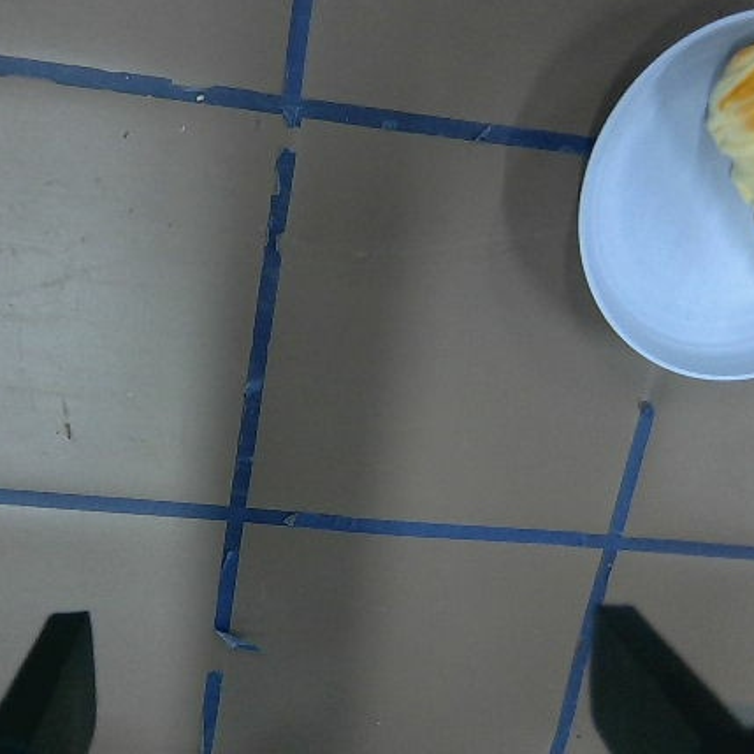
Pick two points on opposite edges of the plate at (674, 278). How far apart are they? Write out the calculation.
True span ≈ 19.2 cm
Opposite edges: (703, 27), (703, 378)
Span in the image = 378 - 27 = 351 px
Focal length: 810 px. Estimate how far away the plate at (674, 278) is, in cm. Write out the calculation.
Depth = focal length · true span / span in the image = 810 · 19.2 / 351 = 44.3 cm
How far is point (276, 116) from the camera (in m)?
0.427
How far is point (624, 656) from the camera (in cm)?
13.1
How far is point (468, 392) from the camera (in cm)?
48.2
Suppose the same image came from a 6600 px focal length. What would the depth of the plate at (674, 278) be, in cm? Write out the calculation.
Depth = focal length · true span / span in the image = 6600 · 19.2 / 351 = 361.0 cm
